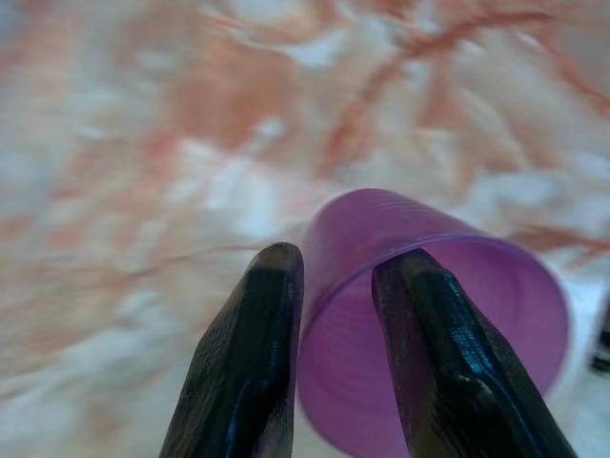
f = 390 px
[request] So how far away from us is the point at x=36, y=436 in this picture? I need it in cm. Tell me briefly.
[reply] The z-distance from the camera to the point at x=36, y=436 is 23.0 centimetres.
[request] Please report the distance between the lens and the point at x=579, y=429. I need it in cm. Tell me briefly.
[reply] The point at x=579, y=429 has a depth from the camera of 15.5 centimetres.
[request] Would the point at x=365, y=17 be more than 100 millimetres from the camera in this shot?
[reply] yep
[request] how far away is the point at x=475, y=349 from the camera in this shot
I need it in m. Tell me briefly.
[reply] Measured from the camera, the point at x=475, y=349 is 0.061 metres away.
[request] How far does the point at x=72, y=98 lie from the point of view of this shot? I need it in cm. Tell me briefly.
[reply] Looking through the camera, the point at x=72, y=98 is about 32.5 centimetres away.
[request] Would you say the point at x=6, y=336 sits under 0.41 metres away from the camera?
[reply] yep
